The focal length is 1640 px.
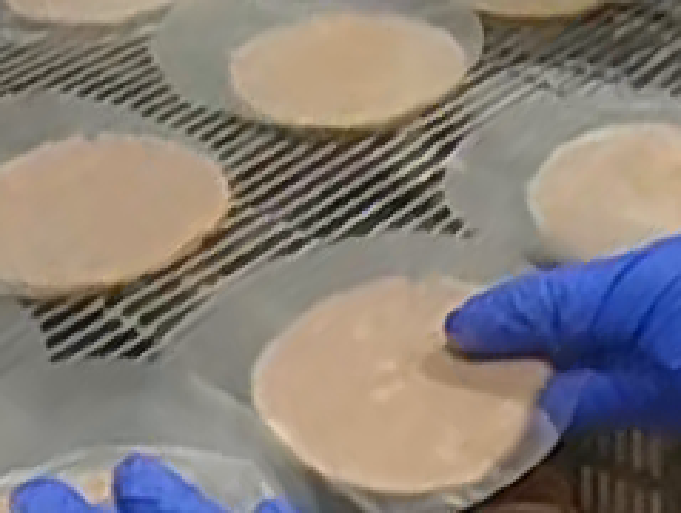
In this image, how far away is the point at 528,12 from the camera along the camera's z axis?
640 millimetres

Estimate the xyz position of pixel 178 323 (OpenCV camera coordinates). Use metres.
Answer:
(-0.048, 0.020, 0.495)

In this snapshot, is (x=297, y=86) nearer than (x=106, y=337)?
No

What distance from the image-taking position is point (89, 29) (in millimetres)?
640

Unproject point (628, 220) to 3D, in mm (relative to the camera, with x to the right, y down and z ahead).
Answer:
(91, -11, 514)

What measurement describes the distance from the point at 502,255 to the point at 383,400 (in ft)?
0.241

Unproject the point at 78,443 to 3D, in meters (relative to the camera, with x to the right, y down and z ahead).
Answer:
(-0.067, 0.048, 0.433)

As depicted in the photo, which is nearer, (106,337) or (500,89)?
(106,337)

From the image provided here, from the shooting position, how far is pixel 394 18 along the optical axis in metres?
0.629

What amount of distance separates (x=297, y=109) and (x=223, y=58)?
42mm

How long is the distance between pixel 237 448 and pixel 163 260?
0.337ft

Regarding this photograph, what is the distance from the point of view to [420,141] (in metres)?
0.559

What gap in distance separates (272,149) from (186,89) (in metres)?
0.047

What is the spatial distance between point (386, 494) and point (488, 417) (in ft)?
0.119

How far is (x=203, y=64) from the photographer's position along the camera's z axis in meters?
0.605

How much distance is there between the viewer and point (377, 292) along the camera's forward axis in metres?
0.486

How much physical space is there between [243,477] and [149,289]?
9.7cm

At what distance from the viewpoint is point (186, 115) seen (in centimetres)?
58.0

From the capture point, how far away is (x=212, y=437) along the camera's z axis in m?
0.432

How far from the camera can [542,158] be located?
0.544m

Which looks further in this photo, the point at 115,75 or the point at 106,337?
the point at 115,75
